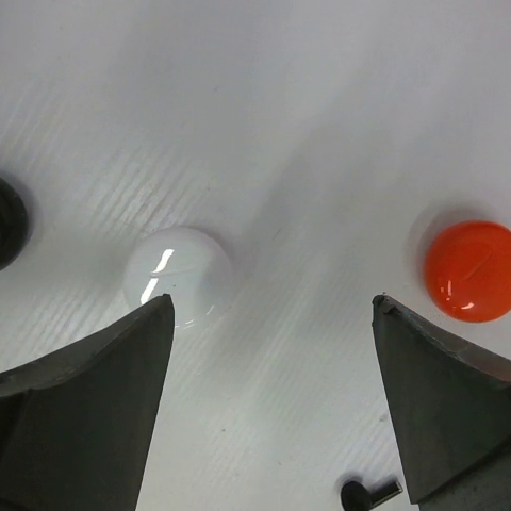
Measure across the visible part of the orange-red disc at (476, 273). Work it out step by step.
Physical size ≈ 4.7 cm
Endpoints: (476, 220), (476, 322)
Size in the image = 322 - 220 = 102 px
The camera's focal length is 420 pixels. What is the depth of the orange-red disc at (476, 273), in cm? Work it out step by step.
Depth = focal length * physical size / size in the image = 420 * 4.7 / 102 = 19.4 cm
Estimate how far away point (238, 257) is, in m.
0.20
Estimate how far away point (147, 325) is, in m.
0.12
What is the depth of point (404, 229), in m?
0.20
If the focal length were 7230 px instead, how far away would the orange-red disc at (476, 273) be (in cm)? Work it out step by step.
Depth = focal length * physical size / size in the image = 7230 * 4.7 / 102 = 333.1 cm
